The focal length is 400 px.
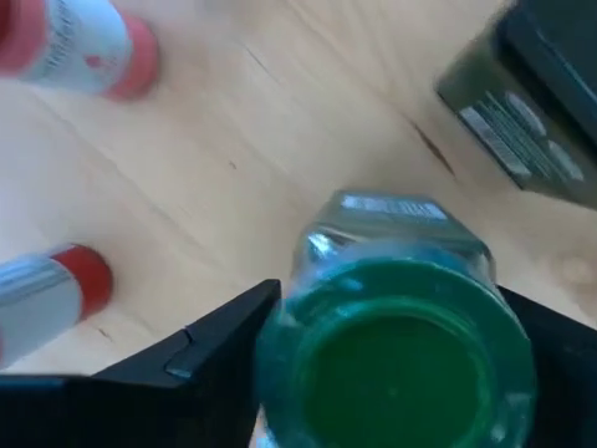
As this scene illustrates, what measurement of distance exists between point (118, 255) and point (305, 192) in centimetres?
9.0

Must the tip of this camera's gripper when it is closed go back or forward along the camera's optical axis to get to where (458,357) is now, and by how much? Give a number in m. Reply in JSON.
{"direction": "back", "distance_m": 0.048}

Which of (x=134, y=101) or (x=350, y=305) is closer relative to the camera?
(x=350, y=305)

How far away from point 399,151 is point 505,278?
6.9 centimetres

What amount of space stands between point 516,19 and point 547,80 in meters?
0.01

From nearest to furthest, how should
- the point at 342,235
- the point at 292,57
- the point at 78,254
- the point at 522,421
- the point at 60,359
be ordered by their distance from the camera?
the point at 522,421, the point at 342,235, the point at 292,57, the point at 78,254, the point at 60,359

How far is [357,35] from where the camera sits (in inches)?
6.06

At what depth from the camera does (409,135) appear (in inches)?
6.16

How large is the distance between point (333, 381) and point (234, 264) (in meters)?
0.12

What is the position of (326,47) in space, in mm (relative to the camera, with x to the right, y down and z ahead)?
(11, -69, 157)

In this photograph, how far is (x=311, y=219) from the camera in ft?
0.56

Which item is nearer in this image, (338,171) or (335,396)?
(335,396)

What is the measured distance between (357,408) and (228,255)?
12.4 centimetres

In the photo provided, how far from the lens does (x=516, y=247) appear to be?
15.6cm

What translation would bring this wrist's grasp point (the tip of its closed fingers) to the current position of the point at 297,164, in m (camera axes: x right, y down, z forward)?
(-0.021, -0.044, 0.059)

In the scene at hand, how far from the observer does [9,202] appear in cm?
19.4

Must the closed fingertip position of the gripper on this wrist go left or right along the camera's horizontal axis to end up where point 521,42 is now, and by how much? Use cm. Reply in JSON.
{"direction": "right", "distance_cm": 2.1}

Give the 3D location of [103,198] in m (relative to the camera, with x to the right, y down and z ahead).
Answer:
(-0.084, -0.011, 0.185)

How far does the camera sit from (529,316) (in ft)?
0.25

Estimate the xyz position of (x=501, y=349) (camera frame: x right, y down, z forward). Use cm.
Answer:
(3.2, 2.0, 5.9)

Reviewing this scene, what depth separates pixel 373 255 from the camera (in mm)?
64

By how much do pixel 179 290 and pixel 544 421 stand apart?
0.15 meters

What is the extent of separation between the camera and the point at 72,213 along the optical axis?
0.19m

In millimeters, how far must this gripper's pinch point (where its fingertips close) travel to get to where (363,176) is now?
68

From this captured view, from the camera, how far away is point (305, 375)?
0.06 metres

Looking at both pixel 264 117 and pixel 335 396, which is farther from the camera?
pixel 264 117

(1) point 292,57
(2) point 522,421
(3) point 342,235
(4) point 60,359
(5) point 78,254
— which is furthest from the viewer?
(4) point 60,359
